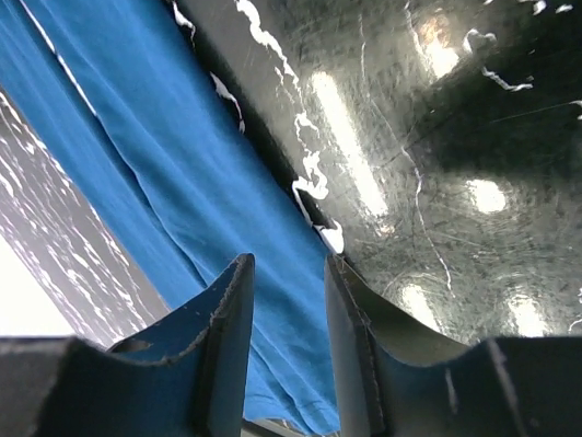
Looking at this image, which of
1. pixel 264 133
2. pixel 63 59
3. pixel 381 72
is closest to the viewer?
pixel 381 72

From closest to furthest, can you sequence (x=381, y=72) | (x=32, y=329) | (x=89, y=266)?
(x=381, y=72)
(x=89, y=266)
(x=32, y=329)

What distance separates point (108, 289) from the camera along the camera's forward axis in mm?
486

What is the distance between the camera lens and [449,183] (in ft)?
0.484

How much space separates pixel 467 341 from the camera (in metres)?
0.185

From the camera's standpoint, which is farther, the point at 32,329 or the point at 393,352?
the point at 32,329

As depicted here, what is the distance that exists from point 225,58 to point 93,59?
92 millimetres

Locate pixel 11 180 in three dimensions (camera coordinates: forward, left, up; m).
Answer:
(0.487, 0.321, 0.044)

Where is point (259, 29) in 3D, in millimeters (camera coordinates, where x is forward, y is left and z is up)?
(160, 12, 72)

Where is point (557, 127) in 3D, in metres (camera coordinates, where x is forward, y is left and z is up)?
(0.117, -0.074, 0.025)

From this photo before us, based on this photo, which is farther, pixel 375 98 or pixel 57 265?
pixel 57 265

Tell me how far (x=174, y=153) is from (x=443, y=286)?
0.487ft

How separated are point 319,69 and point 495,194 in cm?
7.4

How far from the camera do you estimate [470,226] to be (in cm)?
15.2

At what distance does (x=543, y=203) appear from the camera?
131 millimetres

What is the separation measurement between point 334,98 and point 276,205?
0.205ft

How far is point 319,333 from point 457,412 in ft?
0.701

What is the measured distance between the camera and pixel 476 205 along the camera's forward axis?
14.6cm

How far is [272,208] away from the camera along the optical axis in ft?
0.660

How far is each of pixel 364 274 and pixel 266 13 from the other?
0.120 m

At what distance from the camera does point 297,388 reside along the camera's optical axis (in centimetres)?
29.6

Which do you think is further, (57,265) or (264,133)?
(57,265)

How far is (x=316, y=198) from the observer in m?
0.193
